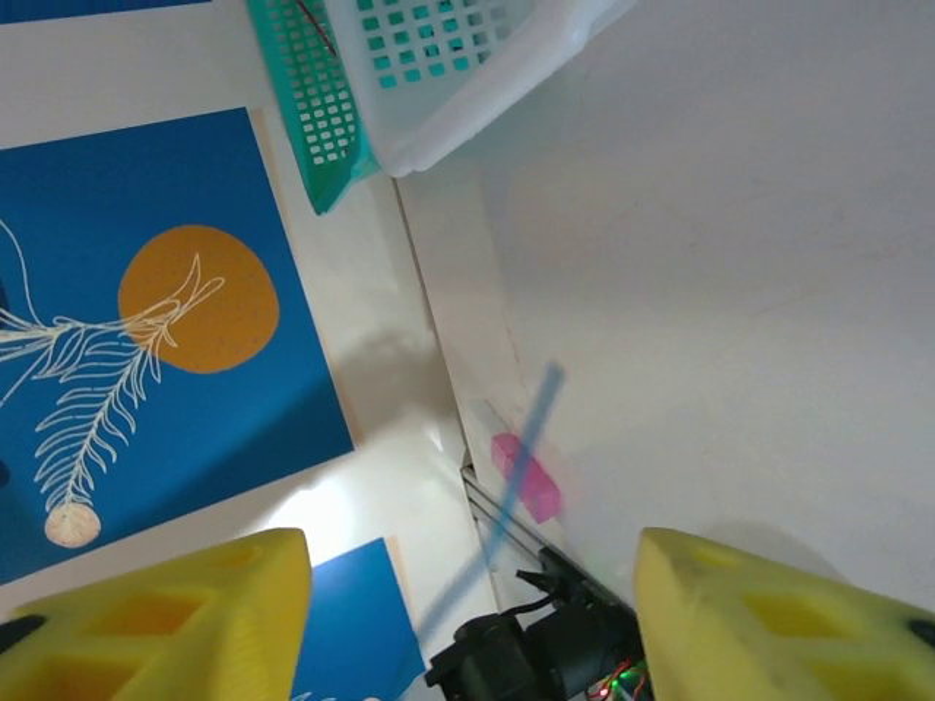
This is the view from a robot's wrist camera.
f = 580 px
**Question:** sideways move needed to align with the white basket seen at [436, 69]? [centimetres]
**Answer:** left by 2.0 cm

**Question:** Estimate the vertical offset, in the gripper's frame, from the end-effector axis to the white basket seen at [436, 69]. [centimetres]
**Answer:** up by 6.9 cm

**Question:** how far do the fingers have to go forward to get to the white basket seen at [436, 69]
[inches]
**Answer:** approx. 11.0 in

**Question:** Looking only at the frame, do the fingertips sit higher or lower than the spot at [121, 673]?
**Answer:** higher

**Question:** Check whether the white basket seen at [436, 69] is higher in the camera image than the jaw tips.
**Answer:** yes

